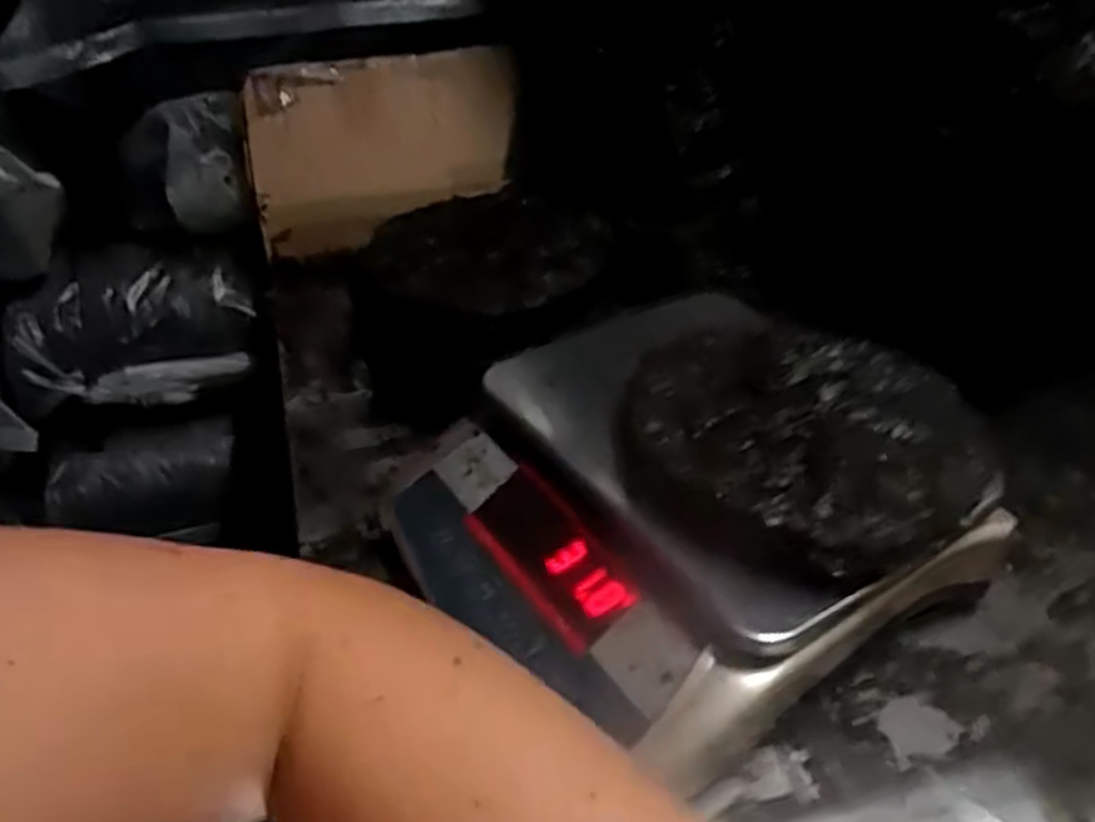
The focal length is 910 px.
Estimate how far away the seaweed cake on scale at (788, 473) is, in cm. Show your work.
Opposite edges: (624, 393), (999, 499)
Actual size ≈ 24.2 cm
Size in pixels = √((999 − 624)² + (499 − 393)²) = 390 px
Depth = focal length × actual size / size in pixels = 910 × 24.2 / 390 = 56.5 cm
